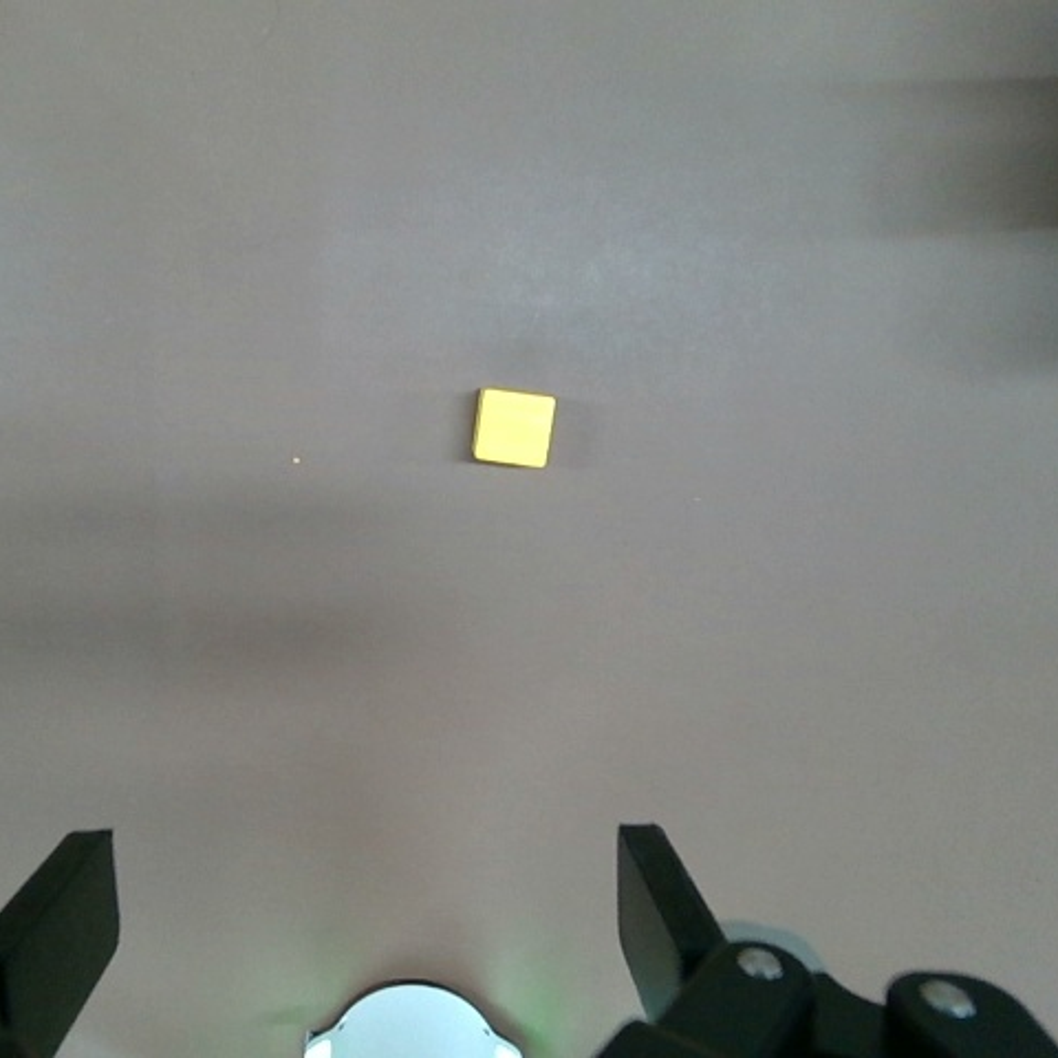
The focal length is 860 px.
What's the minimum gripper opening that fits around the block at (516, 428)? Measure in m. Answer in JSON.
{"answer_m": 0.056}
In this picture, how far from the camera is the block at (516, 428)? Measure in m. Answer in JSON.
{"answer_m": 0.589}
